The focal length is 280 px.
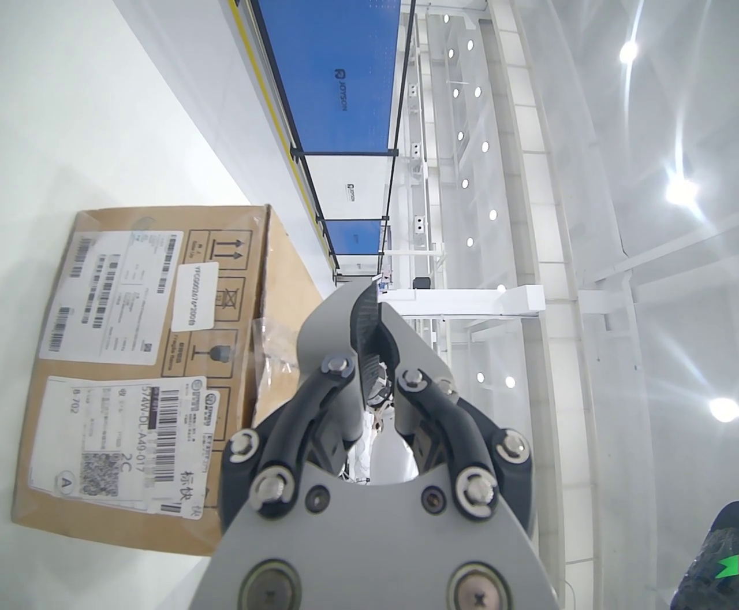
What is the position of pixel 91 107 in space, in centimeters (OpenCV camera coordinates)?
(-24.5, -16.9, 21.2)

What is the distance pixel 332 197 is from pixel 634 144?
4395mm

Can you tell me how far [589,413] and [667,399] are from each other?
1.248 m

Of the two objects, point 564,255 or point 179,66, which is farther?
point 564,255

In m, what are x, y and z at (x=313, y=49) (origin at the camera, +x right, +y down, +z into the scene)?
(-0.469, -1.892, 1.943)

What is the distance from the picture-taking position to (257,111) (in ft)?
6.771

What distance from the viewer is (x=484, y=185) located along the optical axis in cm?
615.8

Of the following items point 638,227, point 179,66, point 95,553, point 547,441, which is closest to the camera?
point 95,553

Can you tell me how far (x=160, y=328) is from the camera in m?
0.178

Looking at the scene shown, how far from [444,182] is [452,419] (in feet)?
25.154

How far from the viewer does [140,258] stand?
7.53 inches

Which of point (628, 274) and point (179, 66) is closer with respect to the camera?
point (179, 66)

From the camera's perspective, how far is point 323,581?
0.155 feet

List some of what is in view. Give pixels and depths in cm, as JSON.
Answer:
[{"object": "box", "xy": [172, 346], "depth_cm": 17.5}]

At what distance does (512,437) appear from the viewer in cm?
7.4

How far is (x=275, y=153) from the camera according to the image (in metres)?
2.481

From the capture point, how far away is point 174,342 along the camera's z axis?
17.6 centimetres

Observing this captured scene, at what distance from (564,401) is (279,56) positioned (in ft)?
18.679
